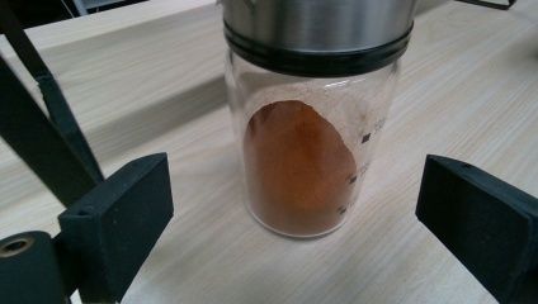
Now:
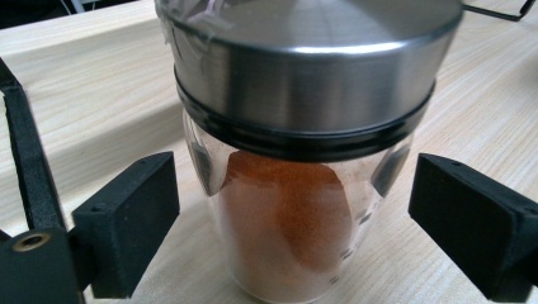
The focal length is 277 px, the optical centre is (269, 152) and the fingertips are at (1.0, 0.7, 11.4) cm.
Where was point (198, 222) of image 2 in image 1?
[225, 178]
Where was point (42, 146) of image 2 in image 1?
[78, 124]
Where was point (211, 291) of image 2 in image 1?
[237, 231]
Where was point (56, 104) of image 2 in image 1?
[86, 90]
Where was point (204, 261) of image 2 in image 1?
[230, 209]
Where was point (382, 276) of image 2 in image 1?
[383, 216]
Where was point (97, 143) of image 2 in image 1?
[126, 121]
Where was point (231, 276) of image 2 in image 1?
[254, 219]
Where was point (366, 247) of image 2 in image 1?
[368, 195]
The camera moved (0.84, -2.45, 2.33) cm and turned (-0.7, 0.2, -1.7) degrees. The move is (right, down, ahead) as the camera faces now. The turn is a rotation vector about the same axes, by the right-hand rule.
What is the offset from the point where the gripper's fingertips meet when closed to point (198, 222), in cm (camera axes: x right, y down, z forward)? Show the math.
Match in image 1: (225, 178)
Lens distortion: small
Without the rotation = (225, 178) rotated by (0.7, -0.2, 1.7) degrees = (223, 173)
Parallax in y = 173 - 222 = -49 px
Pixels from centre = 173 - 152 = 21 px
Depth = (focal length × move down - pixels from centre × move ahead) / parallax = (277 × (-2.45) - 21 × 2.33) / (-49) = (-678.65 - 48.93) / (-49) = -727.58 / (-49) = 14.8 cm
Right of the camera = (x - centre x) × depth / focal length = (198 - 269) × 14.8 / 277 = -3.8 cm
Down from the camera = (y - centre y) × depth / focal length = (222 - 152) × 14.8 / 277 = 3.7 cm
From the fingertips = (right, down, depth) - fingertips = (-3.8, 3.7, 14.8) - (1.0, 0.7, 11.4) = (-4.8, 3.0, 3.4) cm
If I closed now, would that point be between the fingertips? no
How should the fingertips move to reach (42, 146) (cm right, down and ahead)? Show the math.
Match in image 1: (78, 124)
Lens distortion: small
Without the rotation = (78, 124) rotated by (0.7, -0.2, 1.7) degrees = (77, 115)
Parallax in x = 77 - 42 = 35 px
Pixels from centre = 77 - 269 = -192 px
Depth = (focal length × move right - pixels from centre × move ahead) / parallax = (277 × 0.84 - (-192) × 2.33) / 35 = (232.68 - (-447.36)) / 35 = 680.04 / 35 = 19.4 cm
Right of the camera ≈ -16.1 cm
Down from the camera ≈ -0.4 cm
From the fingertips = (right, down, depth) - fingertips = (-16.1, -0.4, 19.4) - (1.0, 0.7, 11.4) = (-17.1, -1.1, 8.0) cm
If I closed now, would that point be between the fingertips? no
